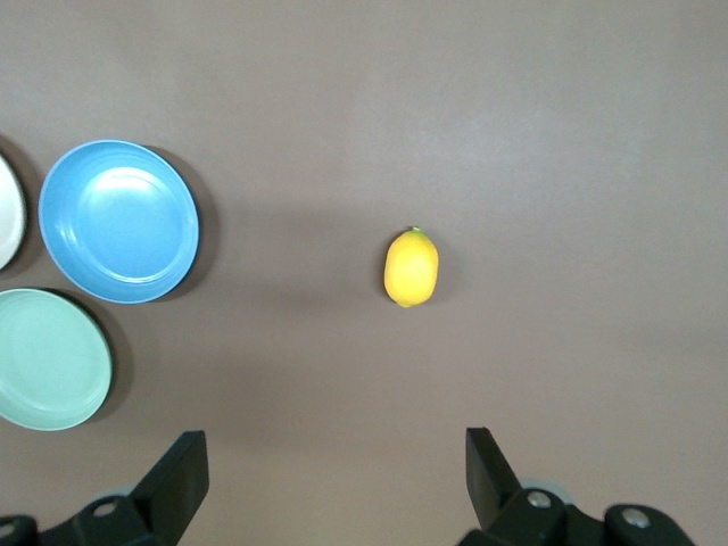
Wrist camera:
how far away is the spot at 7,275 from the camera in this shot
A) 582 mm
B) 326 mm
A) 582 mm
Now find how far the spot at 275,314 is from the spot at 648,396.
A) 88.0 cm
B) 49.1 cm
B) 49.1 cm
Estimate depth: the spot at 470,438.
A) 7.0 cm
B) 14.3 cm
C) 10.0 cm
B) 14.3 cm
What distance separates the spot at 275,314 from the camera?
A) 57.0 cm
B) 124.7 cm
A) 57.0 cm
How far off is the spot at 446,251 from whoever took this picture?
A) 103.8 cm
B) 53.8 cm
B) 53.8 cm
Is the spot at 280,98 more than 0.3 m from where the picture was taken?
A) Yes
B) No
A) Yes
